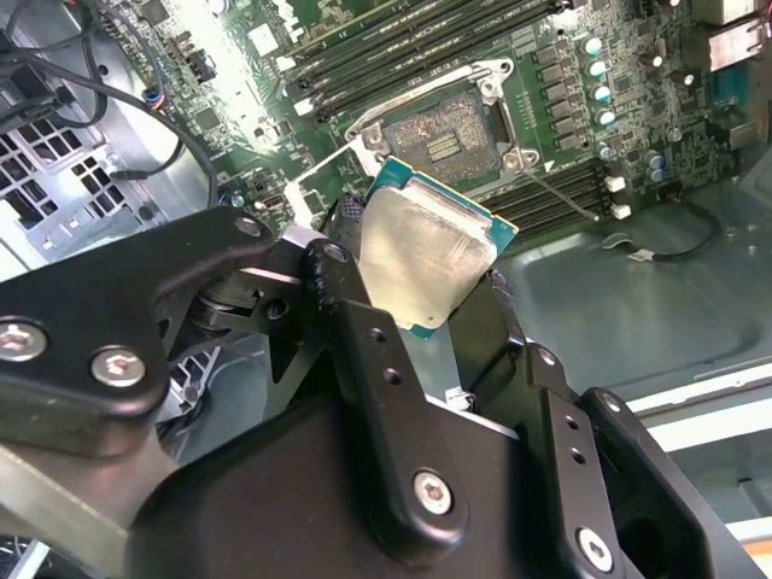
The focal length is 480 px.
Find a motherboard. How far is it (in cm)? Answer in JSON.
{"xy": [561, 111], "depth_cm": 27.0}
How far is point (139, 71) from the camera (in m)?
0.268
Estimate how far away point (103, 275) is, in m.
0.072
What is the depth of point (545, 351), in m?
0.122
